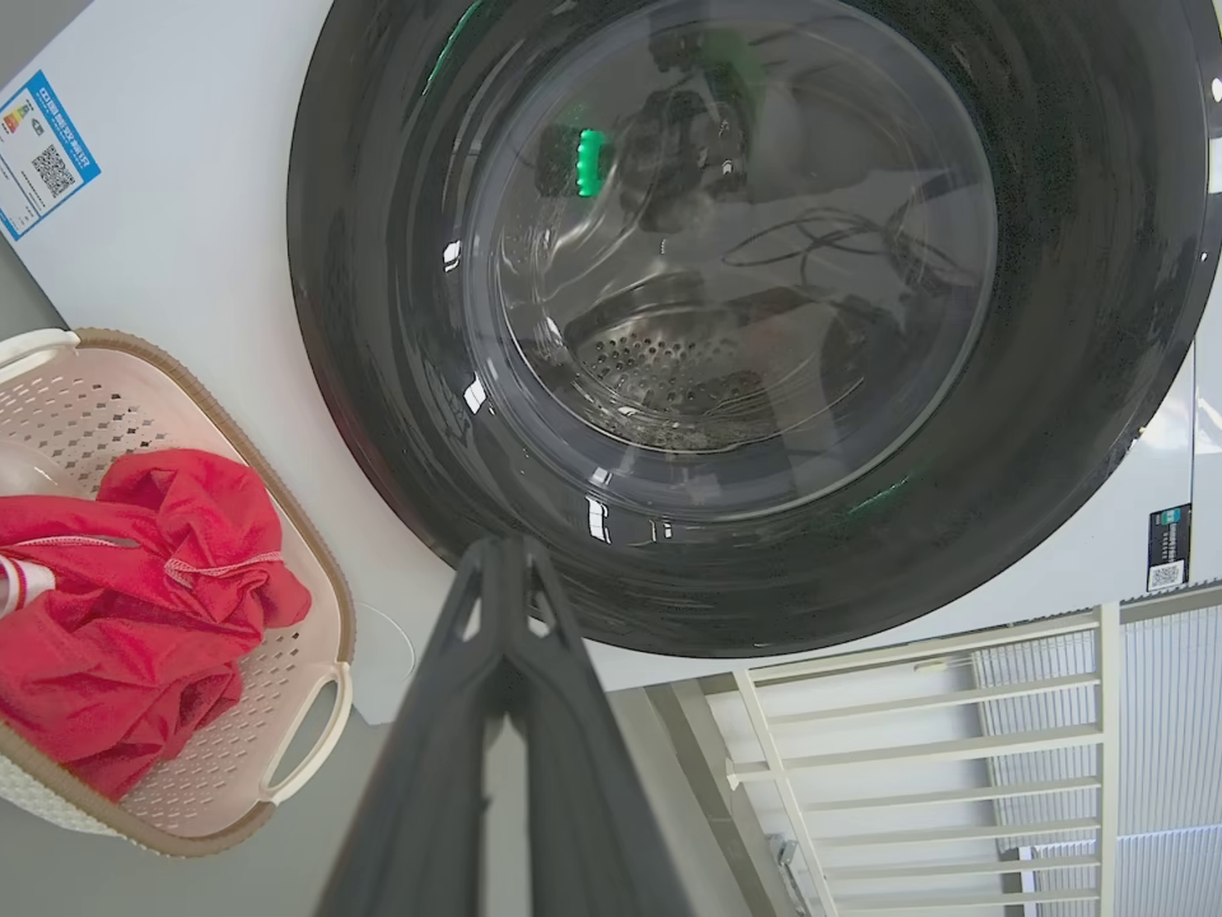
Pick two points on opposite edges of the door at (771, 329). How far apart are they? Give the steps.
Actual size ≈ 44.4 cm
Edge pixels: (302, 329), (1194, 329)
Apparent size = 1194 − 302 = 892 px
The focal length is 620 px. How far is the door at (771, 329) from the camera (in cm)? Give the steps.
Distance from the camera = focal length × actual size ÷ apparent size = 620 × 44.4 ÷ 892 = 30.9 cm
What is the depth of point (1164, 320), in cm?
26.4
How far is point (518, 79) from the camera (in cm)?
31.2
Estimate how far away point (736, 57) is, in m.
0.300
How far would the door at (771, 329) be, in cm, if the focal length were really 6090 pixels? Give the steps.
Distance from the camera = focal length × actual size ÷ apparent size = 6090 × 44.4 ÷ 892 = 303.1 cm
